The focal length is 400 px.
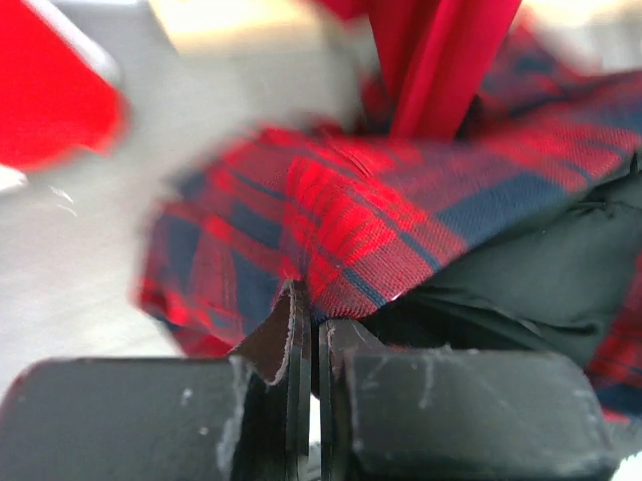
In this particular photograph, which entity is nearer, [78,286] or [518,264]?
[518,264]

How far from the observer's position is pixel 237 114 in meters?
0.42

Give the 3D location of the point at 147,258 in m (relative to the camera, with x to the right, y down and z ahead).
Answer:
(-0.174, 0.015, 0.393)

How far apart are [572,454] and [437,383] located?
0.035ft

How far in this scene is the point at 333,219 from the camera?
0.14m

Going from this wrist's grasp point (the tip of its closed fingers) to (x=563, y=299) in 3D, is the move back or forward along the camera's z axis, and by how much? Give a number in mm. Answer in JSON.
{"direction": "forward", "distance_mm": 122}

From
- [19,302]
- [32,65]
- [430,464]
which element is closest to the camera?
[430,464]

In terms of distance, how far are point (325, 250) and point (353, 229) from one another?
1.2 cm

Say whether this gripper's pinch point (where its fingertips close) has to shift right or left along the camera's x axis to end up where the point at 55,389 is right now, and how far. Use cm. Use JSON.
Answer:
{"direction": "left", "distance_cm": 1.9}

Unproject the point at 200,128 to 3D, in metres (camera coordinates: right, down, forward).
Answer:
(-0.129, -0.121, 0.416)

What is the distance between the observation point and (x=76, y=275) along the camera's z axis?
1.312 feet

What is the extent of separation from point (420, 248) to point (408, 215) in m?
0.01

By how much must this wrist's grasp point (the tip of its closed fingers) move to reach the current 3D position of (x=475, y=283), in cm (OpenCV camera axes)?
(10.9, 1.0, 12.1)

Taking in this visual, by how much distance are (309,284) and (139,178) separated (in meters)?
0.34

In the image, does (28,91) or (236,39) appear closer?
(28,91)

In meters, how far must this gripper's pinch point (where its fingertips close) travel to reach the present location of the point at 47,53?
0.27

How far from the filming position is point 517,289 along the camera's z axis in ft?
0.89

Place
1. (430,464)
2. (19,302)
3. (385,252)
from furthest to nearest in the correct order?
(19,302), (385,252), (430,464)

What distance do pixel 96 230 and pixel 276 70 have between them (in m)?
0.25

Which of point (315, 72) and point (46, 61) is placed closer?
point (46, 61)

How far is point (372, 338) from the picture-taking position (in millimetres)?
90

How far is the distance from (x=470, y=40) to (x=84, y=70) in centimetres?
28.3

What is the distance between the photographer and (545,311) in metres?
0.27

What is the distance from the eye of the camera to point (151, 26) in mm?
415

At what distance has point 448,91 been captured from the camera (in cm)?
29.4

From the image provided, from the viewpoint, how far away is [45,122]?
306mm

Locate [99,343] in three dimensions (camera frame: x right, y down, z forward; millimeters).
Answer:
(-227, 103, 399)
